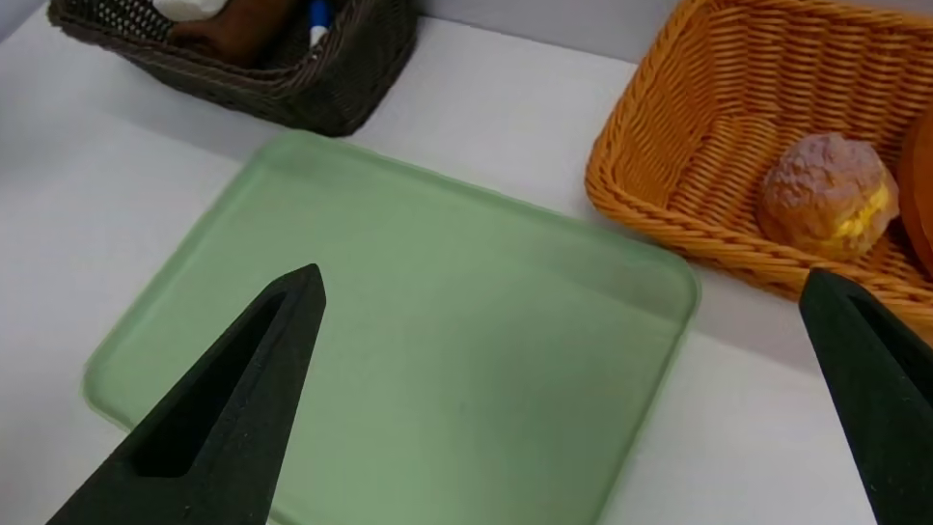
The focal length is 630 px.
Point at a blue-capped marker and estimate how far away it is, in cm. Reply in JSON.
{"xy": [318, 11], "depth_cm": 58.0}
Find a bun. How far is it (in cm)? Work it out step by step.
Location: (829, 199)
Endpoints: (767, 175), (894, 216)
Apparent size = √((894 - 767)² + (216 - 175)²) = 133 px
True size ≈ 7.4 cm
Depth = focal length × true size / apparent size = 630 × 7.4 / 133 = 35.1 cm
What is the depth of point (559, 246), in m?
0.444
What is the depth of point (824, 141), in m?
0.370
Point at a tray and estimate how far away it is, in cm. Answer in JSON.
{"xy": [507, 315], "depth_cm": 42.6}
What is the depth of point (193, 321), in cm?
46.8
